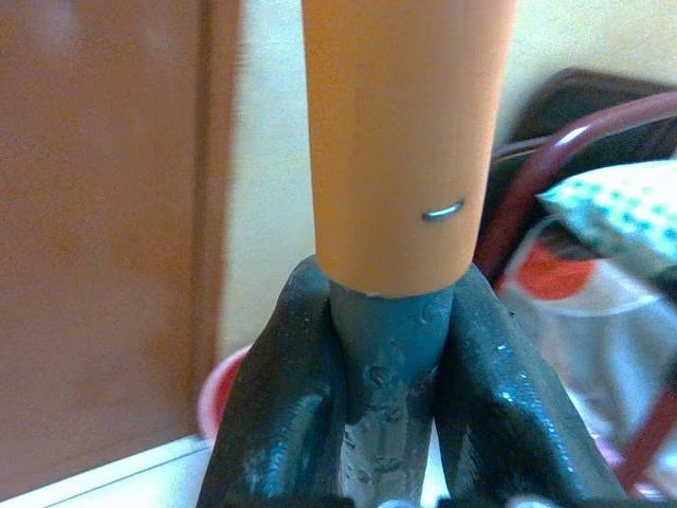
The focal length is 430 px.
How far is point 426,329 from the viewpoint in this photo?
6.4 centimetres

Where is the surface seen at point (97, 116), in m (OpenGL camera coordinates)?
(-0.251, 0.140, -0.436)

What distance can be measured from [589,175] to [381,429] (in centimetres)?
72.8

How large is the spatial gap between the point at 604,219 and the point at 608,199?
3.1 cm

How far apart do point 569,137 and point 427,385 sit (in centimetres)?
70.4

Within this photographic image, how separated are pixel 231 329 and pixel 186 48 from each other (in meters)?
0.46

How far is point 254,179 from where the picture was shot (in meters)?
0.58

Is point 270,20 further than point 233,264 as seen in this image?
No

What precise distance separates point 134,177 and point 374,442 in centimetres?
49.7

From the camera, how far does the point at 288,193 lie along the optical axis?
623mm

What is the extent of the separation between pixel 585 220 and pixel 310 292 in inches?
28.19

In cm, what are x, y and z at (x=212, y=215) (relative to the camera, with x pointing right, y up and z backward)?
(-17.7, 5.3, -58.0)

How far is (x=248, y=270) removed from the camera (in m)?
0.68

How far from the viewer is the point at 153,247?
564mm

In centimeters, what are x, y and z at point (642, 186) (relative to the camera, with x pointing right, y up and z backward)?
(44.8, 10.2, -64.5)

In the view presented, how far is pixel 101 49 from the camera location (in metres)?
0.40

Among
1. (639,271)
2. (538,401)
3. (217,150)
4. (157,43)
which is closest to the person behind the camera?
(538,401)

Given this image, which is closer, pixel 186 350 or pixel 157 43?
pixel 157 43

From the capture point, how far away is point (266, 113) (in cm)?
52.8

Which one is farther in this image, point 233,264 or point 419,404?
point 233,264

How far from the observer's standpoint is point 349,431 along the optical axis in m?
0.08

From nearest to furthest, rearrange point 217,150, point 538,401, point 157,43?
point 538,401, point 157,43, point 217,150

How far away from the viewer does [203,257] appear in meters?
0.62
